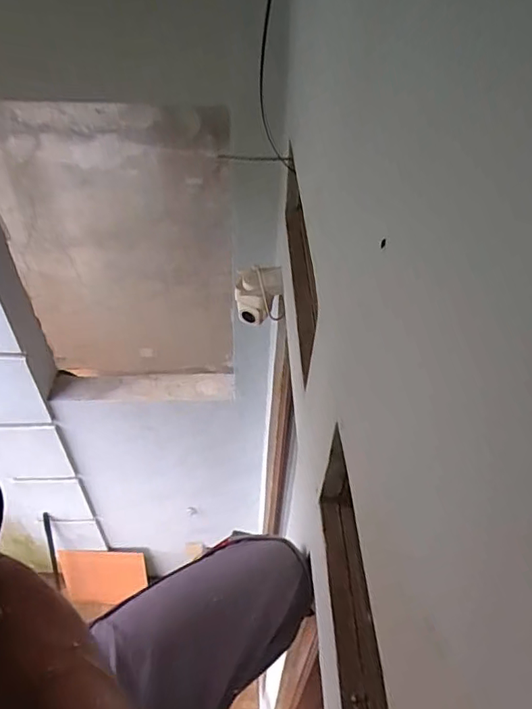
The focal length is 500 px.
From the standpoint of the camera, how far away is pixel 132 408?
161.0 cm

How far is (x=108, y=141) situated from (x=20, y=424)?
51.68 inches

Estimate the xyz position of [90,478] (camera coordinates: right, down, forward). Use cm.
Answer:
(-66.1, 46.7, 187.8)

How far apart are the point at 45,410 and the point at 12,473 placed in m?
0.392

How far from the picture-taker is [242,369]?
5.319 feet

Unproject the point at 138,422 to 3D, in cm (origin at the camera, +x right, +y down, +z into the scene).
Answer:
(-42.8, 22.8, 167.6)

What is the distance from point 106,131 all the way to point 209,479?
1.522 metres

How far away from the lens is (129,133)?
81.88 inches

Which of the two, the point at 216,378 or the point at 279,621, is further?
the point at 216,378

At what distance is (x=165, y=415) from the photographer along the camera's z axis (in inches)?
65.28

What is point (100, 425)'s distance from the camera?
1.665m

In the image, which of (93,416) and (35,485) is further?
(35,485)

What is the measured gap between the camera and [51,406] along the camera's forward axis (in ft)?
5.173

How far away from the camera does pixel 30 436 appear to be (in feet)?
5.512

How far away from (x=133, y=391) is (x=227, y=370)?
1.051 feet

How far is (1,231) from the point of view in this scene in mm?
1310

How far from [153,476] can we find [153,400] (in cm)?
46.2

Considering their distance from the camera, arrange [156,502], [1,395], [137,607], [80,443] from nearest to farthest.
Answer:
[137,607], [1,395], [80,443], [156,502]

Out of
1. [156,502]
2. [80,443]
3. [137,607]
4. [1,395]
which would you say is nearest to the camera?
[137,607]

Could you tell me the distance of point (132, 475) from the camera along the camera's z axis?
75.40 inches

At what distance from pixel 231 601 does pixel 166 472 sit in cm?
137.3

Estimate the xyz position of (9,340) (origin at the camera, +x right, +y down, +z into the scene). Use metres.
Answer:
(-0.711, -0.038, 1.378)

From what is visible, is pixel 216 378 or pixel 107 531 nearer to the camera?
pixel 216 378
